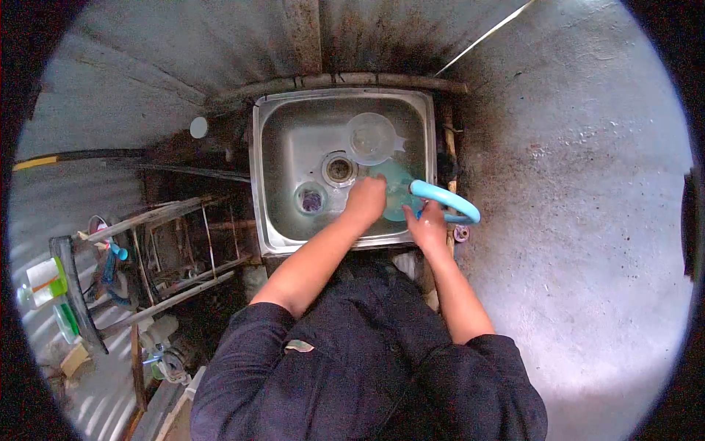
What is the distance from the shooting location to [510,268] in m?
0.406

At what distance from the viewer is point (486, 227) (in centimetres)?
50.2

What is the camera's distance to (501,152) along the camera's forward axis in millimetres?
409

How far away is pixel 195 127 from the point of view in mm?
692

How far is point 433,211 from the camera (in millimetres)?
451

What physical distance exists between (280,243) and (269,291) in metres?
0.273

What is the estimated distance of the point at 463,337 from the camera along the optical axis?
34.0 centimetres

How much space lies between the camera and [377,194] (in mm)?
442

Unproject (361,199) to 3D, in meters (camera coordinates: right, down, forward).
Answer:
(0.015, -0.050, 0.436)

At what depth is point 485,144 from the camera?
0.468 m

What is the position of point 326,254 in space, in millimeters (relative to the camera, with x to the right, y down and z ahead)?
(-47, 51, 391)

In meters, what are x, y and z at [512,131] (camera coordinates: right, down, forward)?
(0.334, -0.197, 0.361)

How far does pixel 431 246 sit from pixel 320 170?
1.299 ft

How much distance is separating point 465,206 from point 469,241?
11.13 inches

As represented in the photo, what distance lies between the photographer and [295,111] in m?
0.530

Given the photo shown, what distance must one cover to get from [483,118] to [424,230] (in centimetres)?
33.2

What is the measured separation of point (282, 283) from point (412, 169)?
1.488ft

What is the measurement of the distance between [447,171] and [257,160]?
20.02 inches
